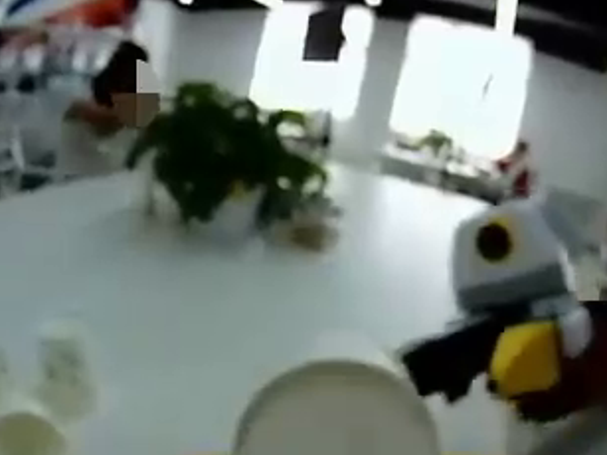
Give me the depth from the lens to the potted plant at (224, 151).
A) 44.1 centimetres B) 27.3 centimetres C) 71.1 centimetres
C

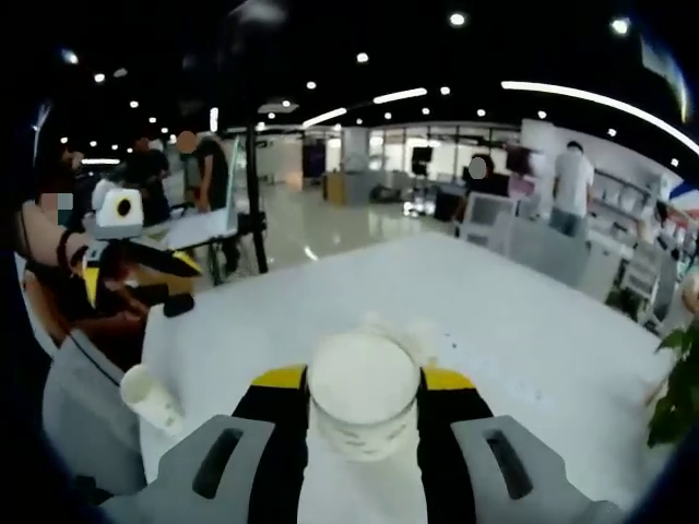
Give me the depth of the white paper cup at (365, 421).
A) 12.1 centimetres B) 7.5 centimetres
B

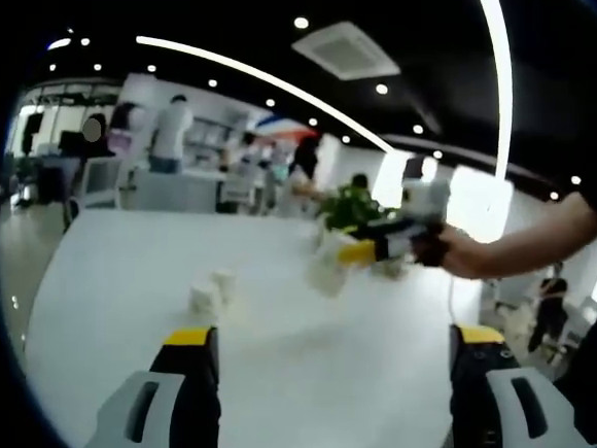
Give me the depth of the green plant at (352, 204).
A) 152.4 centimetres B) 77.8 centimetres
B

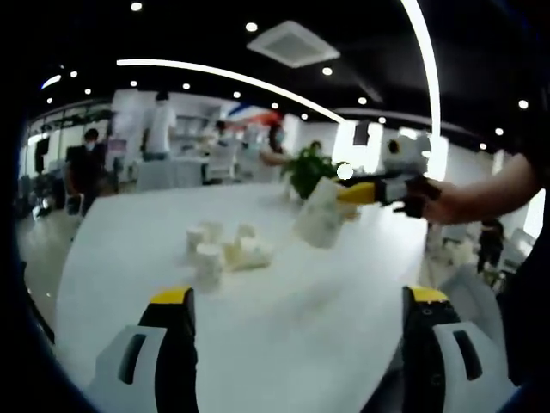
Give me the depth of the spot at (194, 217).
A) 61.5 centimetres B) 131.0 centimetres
A

